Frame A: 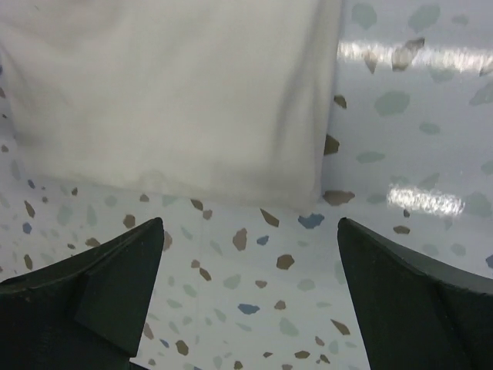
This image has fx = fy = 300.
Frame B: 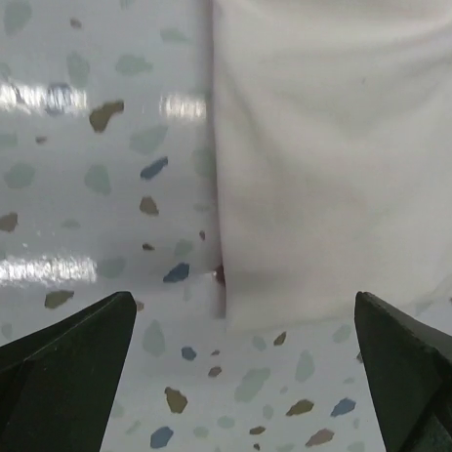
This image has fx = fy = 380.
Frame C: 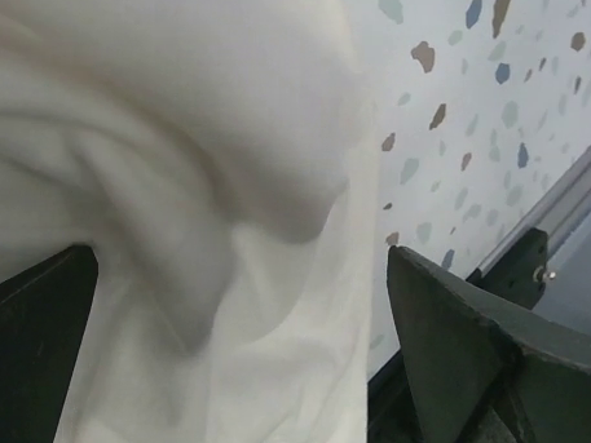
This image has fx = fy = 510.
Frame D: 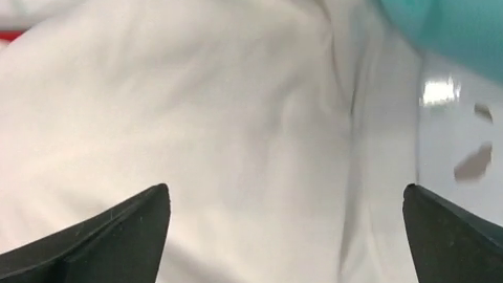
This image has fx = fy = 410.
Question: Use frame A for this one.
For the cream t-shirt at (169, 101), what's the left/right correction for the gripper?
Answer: left 6.1 cm

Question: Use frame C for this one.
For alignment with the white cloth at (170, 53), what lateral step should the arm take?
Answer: left 1.9 cm

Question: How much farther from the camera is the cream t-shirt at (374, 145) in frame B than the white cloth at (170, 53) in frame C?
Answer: 8.4 cm

